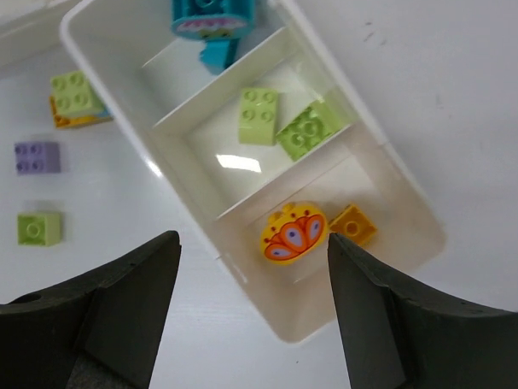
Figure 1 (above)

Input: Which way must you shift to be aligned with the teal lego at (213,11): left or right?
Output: Left.
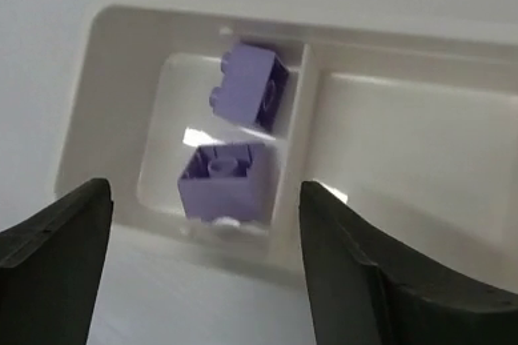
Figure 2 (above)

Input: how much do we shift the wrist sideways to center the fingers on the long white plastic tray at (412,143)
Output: Right 8.4 cm.
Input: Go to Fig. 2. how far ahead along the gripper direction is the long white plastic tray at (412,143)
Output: About 5.4 cm.
